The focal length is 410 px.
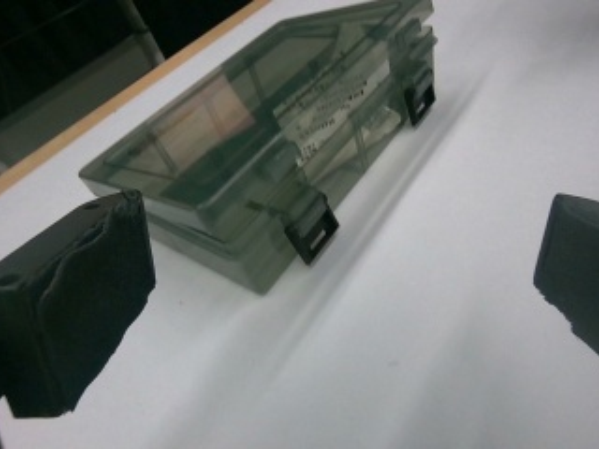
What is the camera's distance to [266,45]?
1.032 feet

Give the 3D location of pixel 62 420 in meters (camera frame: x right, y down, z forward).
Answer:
(-0.105, 0.087, 0.183)

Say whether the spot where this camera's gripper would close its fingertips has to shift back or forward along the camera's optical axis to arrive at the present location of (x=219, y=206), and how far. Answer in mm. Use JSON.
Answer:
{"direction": "forward", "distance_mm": 52}

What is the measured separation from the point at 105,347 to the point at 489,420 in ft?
0.397

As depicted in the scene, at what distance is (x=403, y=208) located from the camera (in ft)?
0.689

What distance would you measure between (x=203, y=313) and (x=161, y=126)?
0.440 ft

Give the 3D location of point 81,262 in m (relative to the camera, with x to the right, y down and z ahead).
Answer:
(-0.038, 0.007, 0.071)

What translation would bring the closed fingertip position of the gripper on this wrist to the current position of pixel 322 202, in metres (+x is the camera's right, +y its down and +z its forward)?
(0.002, -0.006, 0.084)

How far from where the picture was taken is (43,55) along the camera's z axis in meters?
1.614

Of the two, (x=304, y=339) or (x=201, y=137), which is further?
(x=201, y=137)

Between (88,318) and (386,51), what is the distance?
0.657 feet

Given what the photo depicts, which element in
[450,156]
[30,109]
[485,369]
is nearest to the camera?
[485,369]

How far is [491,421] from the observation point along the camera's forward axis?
13.1cm

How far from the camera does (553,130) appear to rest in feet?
0.715

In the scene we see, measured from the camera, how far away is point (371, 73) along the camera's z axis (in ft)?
0.697

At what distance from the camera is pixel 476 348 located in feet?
0.489

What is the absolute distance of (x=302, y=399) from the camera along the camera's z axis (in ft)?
0.512

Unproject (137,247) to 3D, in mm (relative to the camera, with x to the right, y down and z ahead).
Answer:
(-34, 5, 87)

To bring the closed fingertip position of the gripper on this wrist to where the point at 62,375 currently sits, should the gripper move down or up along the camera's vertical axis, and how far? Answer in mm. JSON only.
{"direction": "down", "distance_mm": 29}

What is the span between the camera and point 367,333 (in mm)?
167

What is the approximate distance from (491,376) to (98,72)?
75.05 inches

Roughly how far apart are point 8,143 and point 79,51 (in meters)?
0.479

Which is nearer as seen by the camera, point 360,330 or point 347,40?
point 360,330

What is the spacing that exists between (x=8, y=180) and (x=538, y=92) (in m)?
0.488

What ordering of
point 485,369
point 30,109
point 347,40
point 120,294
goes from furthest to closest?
1. point 30,109
2. point 347,40
3. point 485,369
4. point 120,294

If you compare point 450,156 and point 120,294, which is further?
point 450,156

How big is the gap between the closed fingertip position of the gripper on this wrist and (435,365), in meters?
0.083
